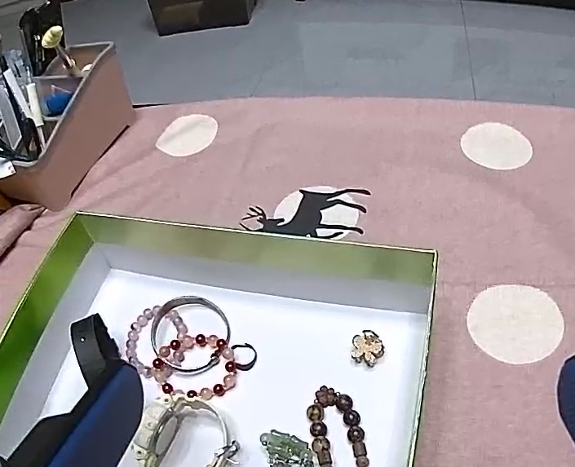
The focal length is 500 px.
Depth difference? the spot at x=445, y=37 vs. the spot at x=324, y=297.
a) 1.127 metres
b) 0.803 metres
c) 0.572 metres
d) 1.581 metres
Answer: a) 1.127 metres
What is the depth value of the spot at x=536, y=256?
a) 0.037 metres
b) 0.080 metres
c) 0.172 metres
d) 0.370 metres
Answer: d) 0.370 metres
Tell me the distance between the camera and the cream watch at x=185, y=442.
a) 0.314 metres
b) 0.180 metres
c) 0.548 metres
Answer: a) 0.314 metres
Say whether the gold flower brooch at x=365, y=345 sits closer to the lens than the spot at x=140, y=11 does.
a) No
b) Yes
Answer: b) Yes
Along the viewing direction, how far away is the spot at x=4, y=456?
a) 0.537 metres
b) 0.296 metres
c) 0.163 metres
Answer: b) 0.296 metres
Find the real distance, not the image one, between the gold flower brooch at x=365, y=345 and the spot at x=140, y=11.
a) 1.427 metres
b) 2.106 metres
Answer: b) 2.106 metres
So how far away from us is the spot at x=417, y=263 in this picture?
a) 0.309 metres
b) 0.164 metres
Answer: a) 0.309 metres
